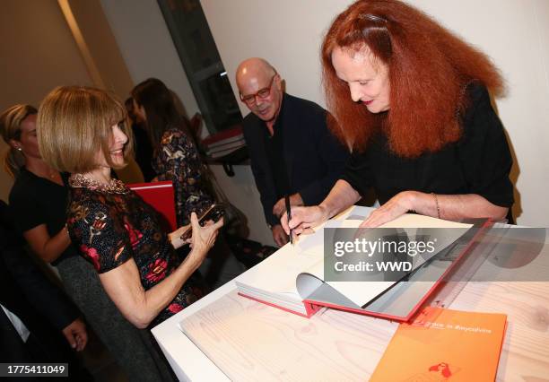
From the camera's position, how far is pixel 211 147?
11.1ft

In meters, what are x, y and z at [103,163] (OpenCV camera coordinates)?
(-0.62, -0.10, 1.29)

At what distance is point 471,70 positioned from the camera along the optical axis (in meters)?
1.07

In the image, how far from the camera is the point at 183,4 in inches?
136

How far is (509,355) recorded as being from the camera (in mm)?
566

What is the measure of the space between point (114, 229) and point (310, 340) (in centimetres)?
74

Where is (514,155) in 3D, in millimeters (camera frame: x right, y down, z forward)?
(889, -131, 1316)

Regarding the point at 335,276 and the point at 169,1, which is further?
the point at 169,1

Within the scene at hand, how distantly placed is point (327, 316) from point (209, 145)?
9.25ft

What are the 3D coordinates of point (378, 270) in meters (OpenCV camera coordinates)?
(0.21, 0.16, 0.73)

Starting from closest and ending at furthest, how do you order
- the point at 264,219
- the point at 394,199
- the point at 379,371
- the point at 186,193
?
the point at 379,371 < the point at 394,199 < the point at 186,193 < the point at 264,219

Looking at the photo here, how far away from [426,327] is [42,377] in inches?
50.1

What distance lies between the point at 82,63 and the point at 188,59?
1851 millimetres

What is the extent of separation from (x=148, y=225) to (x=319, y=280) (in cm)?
77

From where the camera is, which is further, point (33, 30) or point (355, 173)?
point (33, 30)

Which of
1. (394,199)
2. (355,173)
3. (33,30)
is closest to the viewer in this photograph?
(394,199)

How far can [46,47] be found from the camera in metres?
4.30

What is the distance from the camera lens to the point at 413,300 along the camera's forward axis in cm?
64

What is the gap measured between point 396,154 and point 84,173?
1097 mm

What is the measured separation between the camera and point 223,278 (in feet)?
7.99

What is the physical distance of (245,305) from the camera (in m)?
0.92

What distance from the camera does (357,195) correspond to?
1493mm

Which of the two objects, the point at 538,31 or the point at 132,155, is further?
the point at 132,155
